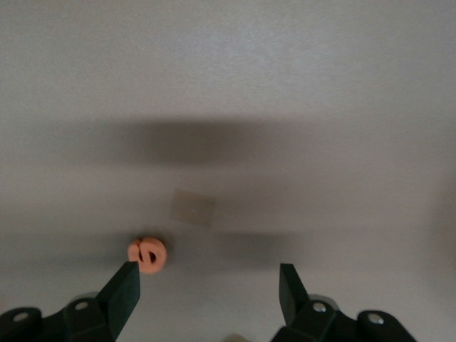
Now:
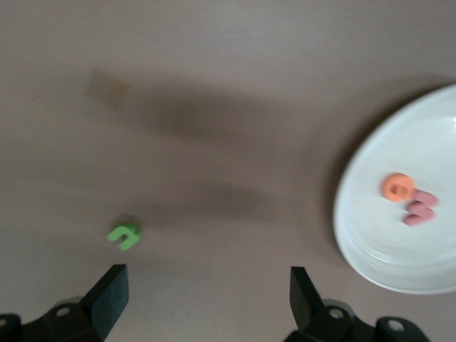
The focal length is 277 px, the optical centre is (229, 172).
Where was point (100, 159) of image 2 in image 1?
[197, 282]
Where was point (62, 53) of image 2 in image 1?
[142, 182]
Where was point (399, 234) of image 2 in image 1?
out of view
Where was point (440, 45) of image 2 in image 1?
out of view
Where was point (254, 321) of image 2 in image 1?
out of view
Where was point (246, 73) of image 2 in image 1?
[351, 152]
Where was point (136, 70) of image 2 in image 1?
[225, 180]
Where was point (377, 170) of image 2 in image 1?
out of view
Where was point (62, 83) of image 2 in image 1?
[146, 211]
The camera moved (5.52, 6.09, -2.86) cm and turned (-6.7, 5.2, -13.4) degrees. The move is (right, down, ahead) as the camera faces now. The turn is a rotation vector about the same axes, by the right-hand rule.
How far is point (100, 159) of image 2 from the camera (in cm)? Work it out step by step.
In image 1: (197, 282)
Lens distortion: small
Without the rotation = (197, 282) rotated by (6.7, -5.2, 13.4) degrees = (152, 235)
Shift in y = 235 - 159 = 76 px
Pixels from centre = 235 - 172 = 63 px
Depth = (focal length · move down - pixels from centre · move ahead) / shift = (277 · 6.09 - 63 · (-2.86)) / 76 = (1686.93 - (-180.18)) / 76 = 1867.11 / 76 = 24.6 cm
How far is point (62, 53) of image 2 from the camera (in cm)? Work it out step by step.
In image 1: (142, 182)
Lens distortion: small
Without the rotation = (142, 182) rotated by (6.7, -5.2, 13.4) degrees = (117, 125)
Shift in y = 125 - 53 = 72 px
Pixels from centre = 125 - 172 = -47 px
Depth = (focal length · move down - pixels from centre · move ahead) / shift = (277 · 6.09 - (-47) · (-2.86)) / 72 = (1686.93 - 134.42) / 72 = 1552.51 / 72 = 21.6 cm
